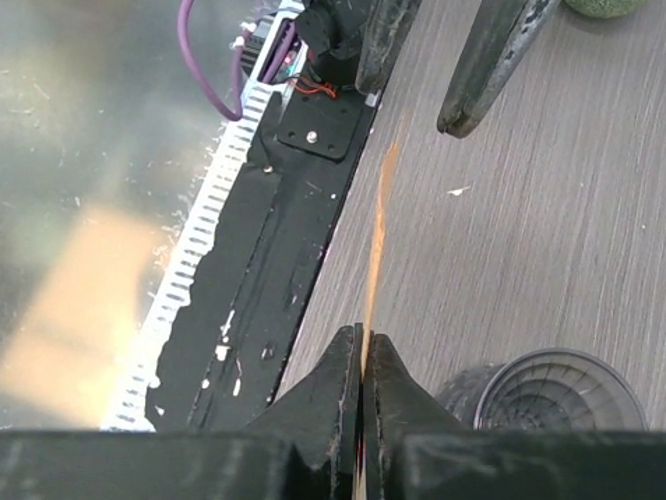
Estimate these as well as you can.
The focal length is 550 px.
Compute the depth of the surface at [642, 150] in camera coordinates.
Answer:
I'd estimate 540 mm.
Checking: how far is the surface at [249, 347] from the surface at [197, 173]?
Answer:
Close to 172 mm.
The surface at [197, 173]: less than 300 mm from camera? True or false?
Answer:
false
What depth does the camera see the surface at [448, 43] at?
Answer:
The depth is 574 mm.
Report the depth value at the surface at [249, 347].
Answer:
Around 487 mm.
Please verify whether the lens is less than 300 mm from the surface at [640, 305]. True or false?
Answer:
false
